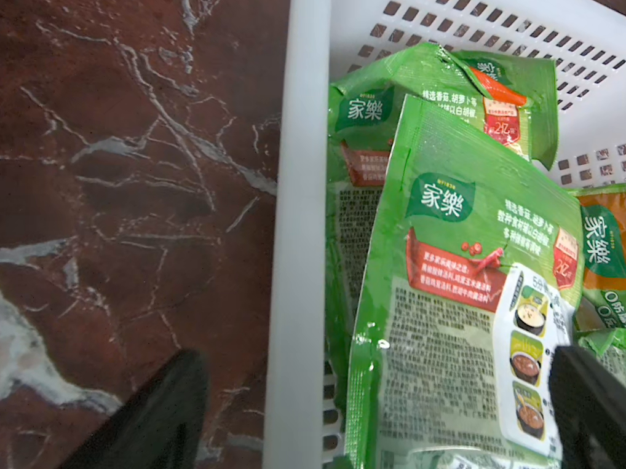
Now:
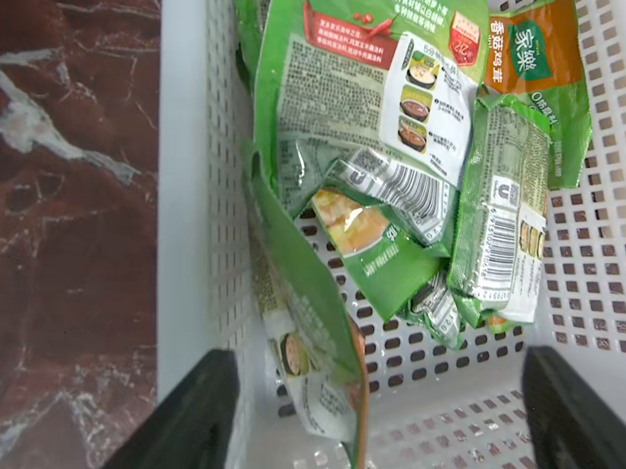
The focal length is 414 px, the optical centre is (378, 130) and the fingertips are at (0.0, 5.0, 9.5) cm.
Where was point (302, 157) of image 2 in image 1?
out of view
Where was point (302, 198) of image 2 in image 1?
out of view
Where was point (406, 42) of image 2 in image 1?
[515, 275]
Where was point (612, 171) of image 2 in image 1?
out of view
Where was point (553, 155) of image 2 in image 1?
out of view
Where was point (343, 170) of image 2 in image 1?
[447, 463]
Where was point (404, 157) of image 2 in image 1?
[526, 454]
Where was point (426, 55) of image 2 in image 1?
[535, 289]
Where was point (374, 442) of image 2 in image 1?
out of view
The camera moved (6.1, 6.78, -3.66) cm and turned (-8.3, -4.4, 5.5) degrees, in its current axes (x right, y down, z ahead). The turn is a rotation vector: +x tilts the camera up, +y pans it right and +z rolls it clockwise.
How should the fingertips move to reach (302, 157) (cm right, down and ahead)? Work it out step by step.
In image 1: out of view, so can't triangulate
Depth ≈ 17.6 cm
Right of the camera = (x − centre x) × depth / focal length = (302 − 378) × 17.6 / 414 = -3.2 cm
Down from the camera = (y − centre y) × depth / focal length = (157 − 130) × 17.6 / 414 = 1.1 cm
From the fingertips = (right, down, depth) − fingertips = (-3.2, 1.1, 17.6) − (0.0, 5.0, 9.5) = (-3.2, -3.9, 8.1) cm
Between the fingers? no
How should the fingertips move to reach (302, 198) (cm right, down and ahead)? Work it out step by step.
In image 1: out of view, so can't triangulate
Depth ≈ 18.0 cm
Right of the camera ≈ -3.3 cm
Down from the camera ≈ 2.8 cm
From the fingertips = (right, down, depth) − fingertips = (-3.3, 2.8, 18.0) − (0.0, 5.0, 9.5) = (-3.3, -2.2, 8.5) cm
Between the fingers? no
